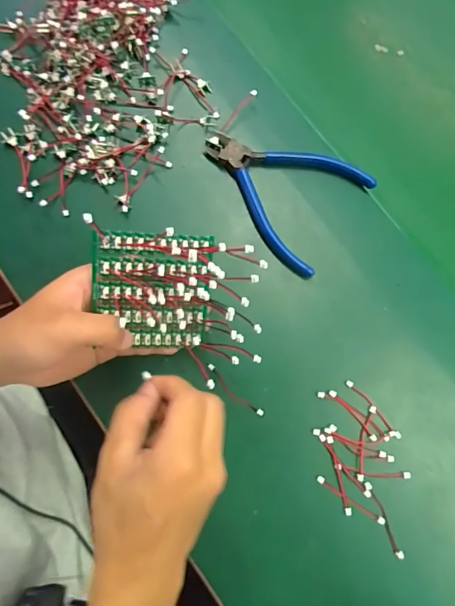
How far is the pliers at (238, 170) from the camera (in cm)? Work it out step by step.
Edge pixels: (205, 141), (375, 185)
Actual span across the line of sight ~ 15.2 cm
Span in pixels = sqrt((375 - 205)**2 + (185 - 141)**2) = 176 px
Focal length ~ 430 px
Distance = focal length * actual span / span in pixels = 430 * 15.2 / 176 = 37.1 cm
